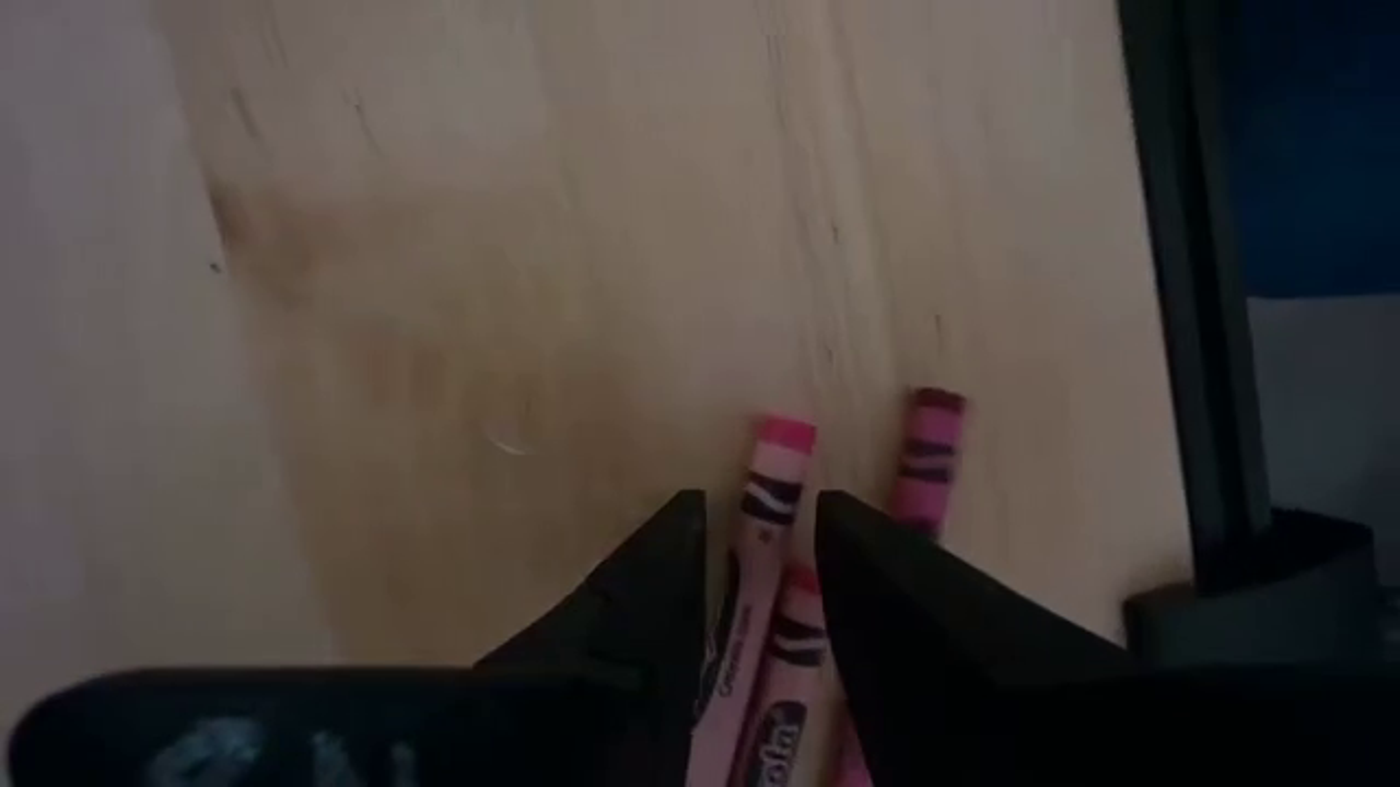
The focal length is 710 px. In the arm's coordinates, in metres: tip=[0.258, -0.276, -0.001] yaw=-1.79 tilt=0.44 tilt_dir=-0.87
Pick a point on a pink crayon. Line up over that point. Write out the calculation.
Pink crayon: pixel (771, 468)
Spot straight below the gripper: (770, 523)
Gap right in the image ≈ 0.000 m
Gap up in the image ≈ 0.008 m
Image right, in the arm's axes = (cos(yaw), sin(yaw)) = (cos(-1.79), sin(-1.79)) = (-0.217, -0.976)
Image up, in the arm's axes = (-sin(yaw), cos(yaw)) = (0.976, -0.217)
Move = gap right × image right + gap up × image up = 0.000 × (-0.217, -0.976) + 0.008 × (0.976, -0.217) = (0.008, -0.002) m
Target = tip + move = (0.258, -0.276) + (0.008, -0.002) = (0.266, -0.278) m
Length of the move = √(0.008² + (-0.002)²) = 0.008 m
Lined up already (within 0.02 m)? 0.008 < 0.02, so yes
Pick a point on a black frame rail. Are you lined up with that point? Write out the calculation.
Black frame rail: pixel (1193, 329)
Spot straight below the gripper: (770, 523)
Gap right in the image ≈ 0.086 m
Gap up in the image ≈ 0.032 m
Image right, in the arm's axes = (cos(yaw), sin(yaw)) = (cos(-1.79), sin(-1.79)) = (-0.217, -0.976)
Image up, in the arm's axes = (-sin(yaw), cos(yaw)) = (0.976, -0.217)
Move = gap right × image right + gap up × image up = 0.086 × (-0.217, -0.976) + 0.032 × (0.976, -0.217) = (0.013, -0.091) m
Target = tip + move = (0.258, -0.276) + (0.013, -0.091) = (0.271, -0.367) m
Length of the move = √(0.013² + (-0.091)²) = 0.092 m
Lined up (within 0.02 m)? 0.092 ≥ 0.02, so no
